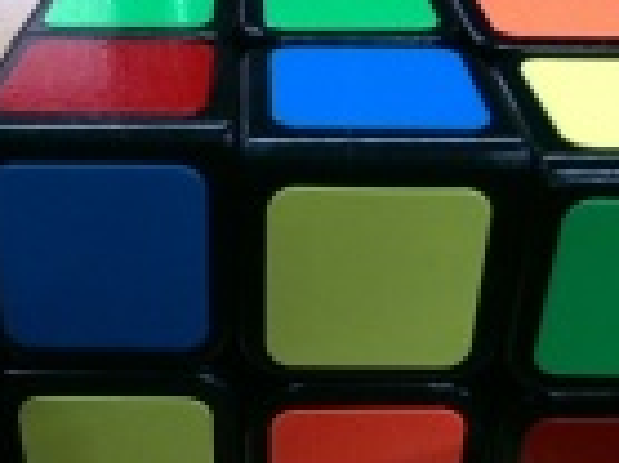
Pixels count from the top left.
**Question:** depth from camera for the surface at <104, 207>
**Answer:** Approx. 6.6 centimeters.

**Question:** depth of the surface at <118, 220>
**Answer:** Approx. 6.7 centimeters.

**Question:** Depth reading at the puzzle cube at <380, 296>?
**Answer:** Approx. 6.7 centimeters.

